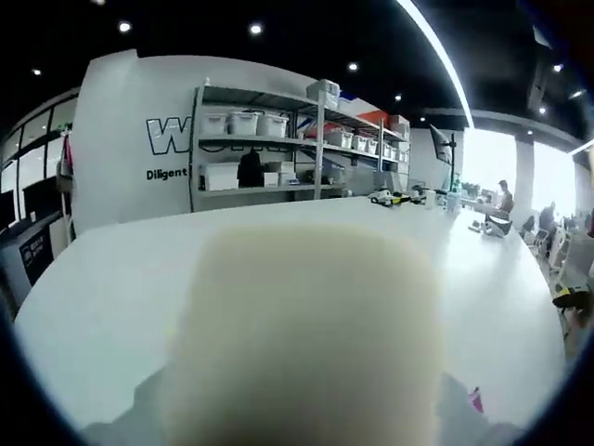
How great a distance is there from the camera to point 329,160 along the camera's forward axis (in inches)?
129.31

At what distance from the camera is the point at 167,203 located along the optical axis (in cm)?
192.1

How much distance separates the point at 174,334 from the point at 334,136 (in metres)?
2.907

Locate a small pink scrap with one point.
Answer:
(474,400)

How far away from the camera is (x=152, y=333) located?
16.0 cm

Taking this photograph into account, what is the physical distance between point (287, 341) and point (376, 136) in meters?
4.273

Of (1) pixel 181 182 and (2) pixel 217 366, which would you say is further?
(1) pixel 181 182

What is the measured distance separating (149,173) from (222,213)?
176.5 cm

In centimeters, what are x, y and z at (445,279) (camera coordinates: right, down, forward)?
(28.4, 11.1, 29.9)

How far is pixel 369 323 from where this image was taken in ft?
0.712

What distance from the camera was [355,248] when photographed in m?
0.455

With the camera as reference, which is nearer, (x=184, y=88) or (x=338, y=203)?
(x=338, y=203)

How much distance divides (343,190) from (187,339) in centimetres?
229.5

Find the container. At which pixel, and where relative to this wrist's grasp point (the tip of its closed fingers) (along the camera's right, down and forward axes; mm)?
(306, 334), offset (9, 78, 75)

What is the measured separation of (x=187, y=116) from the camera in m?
1.773

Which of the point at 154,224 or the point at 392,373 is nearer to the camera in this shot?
the point at 392,373

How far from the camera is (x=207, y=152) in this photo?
2066 millimetres

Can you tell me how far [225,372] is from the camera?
0.138 metres

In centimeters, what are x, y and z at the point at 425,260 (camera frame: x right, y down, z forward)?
(28.8, 8.7, 38.3)
